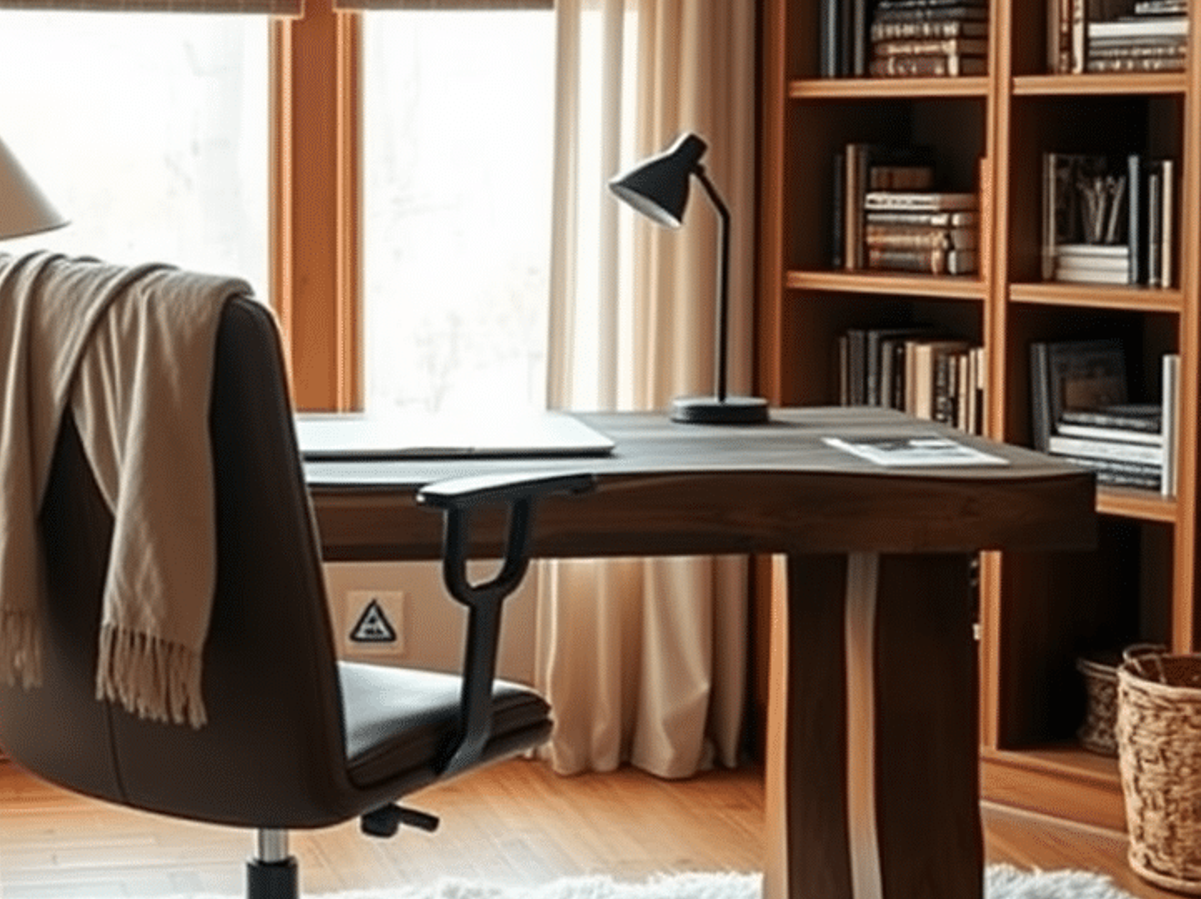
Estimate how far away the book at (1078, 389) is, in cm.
475.0
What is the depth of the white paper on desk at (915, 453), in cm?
358.6
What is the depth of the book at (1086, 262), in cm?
464.8
